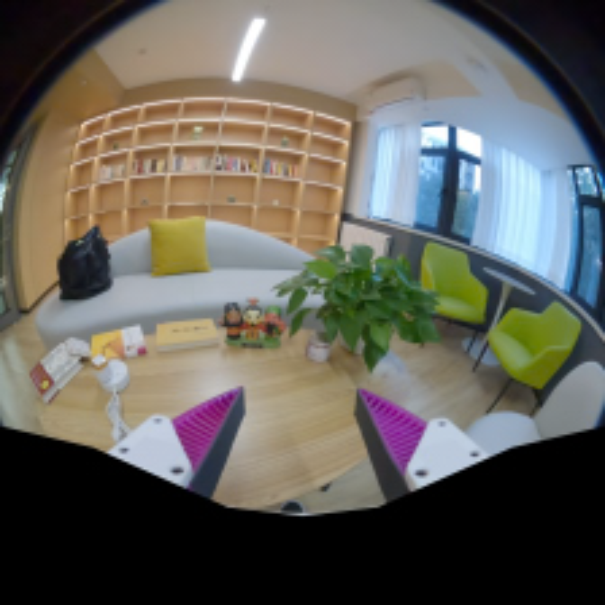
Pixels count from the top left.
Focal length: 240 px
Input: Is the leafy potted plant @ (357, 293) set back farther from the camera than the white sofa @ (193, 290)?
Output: no
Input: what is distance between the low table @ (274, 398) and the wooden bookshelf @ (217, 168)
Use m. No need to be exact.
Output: about 2.78 meters
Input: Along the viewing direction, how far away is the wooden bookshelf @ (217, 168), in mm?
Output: about 2388 millimeters
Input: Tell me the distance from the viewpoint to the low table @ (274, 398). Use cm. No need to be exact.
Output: about 52 centimeters
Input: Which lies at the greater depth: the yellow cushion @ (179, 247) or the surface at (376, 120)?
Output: the surface at (376, 120)
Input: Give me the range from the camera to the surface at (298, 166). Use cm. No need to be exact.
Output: about 276 centimeters
